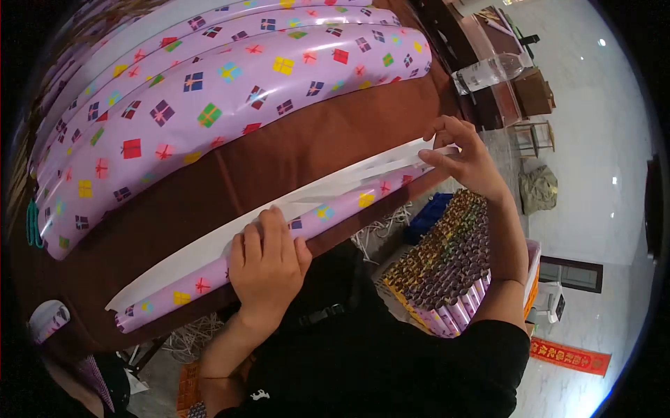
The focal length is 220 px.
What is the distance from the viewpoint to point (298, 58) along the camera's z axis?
195 mm

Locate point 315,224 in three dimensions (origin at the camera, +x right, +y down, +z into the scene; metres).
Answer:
(-0.022, 0.017, 0.251)

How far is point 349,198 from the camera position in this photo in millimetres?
270

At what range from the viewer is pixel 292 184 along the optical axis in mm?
266

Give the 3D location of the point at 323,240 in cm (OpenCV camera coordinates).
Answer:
(-1.5, 4.1, 28.8)

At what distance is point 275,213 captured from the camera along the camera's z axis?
231 millimetres

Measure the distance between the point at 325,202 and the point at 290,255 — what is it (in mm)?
80

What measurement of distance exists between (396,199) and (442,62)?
1.266ft

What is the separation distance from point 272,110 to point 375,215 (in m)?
0.207

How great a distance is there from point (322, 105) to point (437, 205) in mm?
1428

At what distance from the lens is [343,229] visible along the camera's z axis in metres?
0.294

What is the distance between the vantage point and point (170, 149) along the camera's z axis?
0.161 m

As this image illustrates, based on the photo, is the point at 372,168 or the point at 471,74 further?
the point at 471,74

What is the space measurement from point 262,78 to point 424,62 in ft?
1.011

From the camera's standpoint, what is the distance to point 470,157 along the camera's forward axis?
20.9 centimetres

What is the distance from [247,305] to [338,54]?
32.1cm

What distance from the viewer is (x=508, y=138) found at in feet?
7.059

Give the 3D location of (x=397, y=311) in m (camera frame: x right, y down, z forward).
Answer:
(0.314, 0.507, 0.954)

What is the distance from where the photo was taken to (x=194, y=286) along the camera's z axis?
19.2 cm
